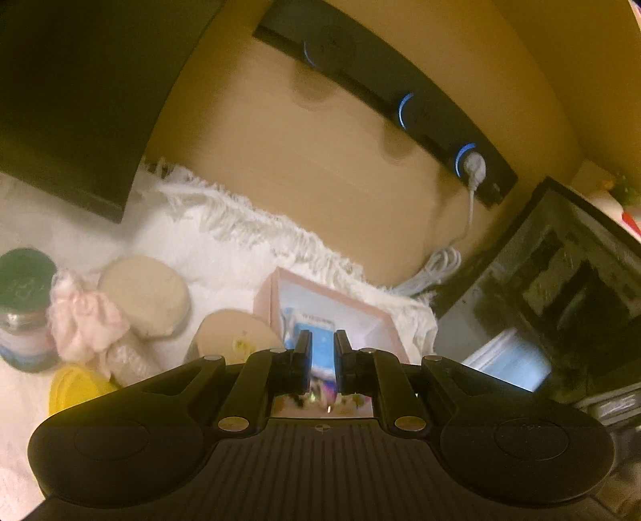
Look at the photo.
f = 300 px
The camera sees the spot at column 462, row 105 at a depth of 351 mm.
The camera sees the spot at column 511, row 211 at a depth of 494 mm.
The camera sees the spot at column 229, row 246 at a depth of 357 mm.
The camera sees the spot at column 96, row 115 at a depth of 171 mm.
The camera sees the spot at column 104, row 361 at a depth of 139 mm.
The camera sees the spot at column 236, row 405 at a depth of 67 mm.
